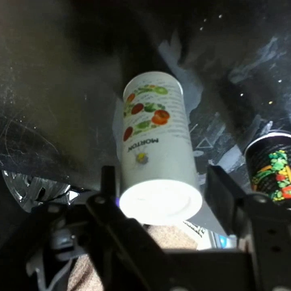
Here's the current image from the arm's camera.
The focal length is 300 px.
- depth at the black can @ (282,170): 19.7 cm
- grip width for the white container @ (159,161): 3.8 cm
- depth of the white container @ (159,161): 14.8 cm
- the white container @ (159,161) len: 9.5 cm
